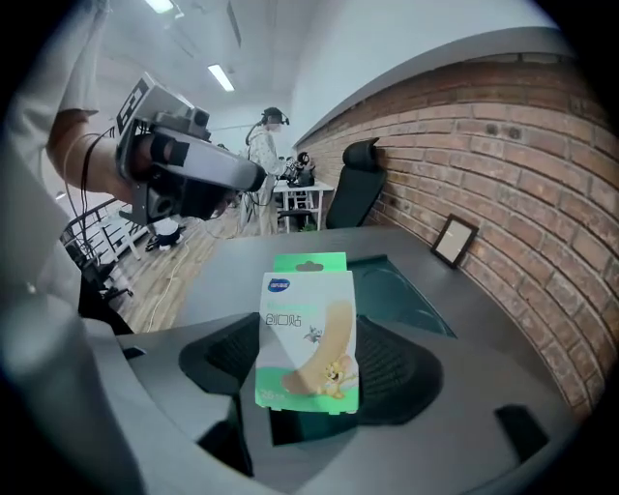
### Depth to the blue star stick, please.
not in frame

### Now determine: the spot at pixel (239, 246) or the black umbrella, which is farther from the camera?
not in view

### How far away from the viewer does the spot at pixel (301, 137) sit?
approx. 2.218 m

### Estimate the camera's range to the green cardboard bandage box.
approx. 0.089 m

